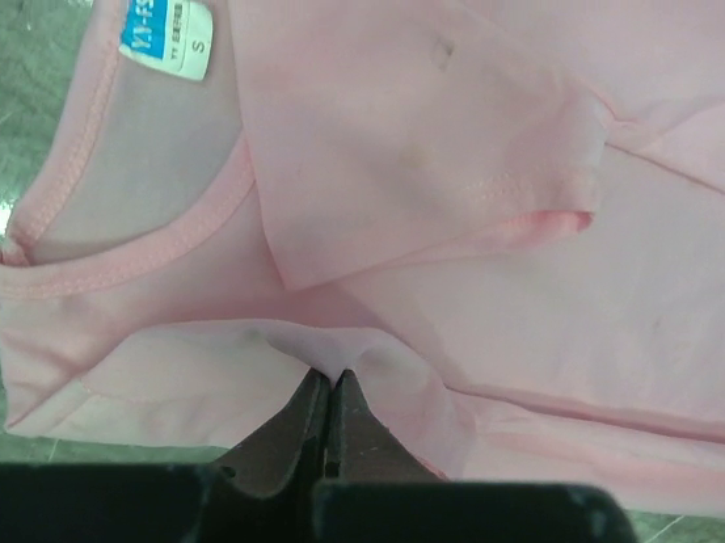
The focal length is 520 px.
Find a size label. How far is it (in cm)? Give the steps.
Location: (167, 33)
Endpoints: (125, 21), (210, 46)
Span in pixels = √((210 − 125)² + (46 − 21)²) = 89 px
True span ≈ 2.9 cm
Depth = focal length × true span / span in pixels = 520 × 2.9 / 89 = 16.9 cm
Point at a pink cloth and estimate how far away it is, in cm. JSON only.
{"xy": [333, 206], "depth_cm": 22.0}
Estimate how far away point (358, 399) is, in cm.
11.6
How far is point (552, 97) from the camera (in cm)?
22.9
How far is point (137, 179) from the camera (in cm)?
19.5
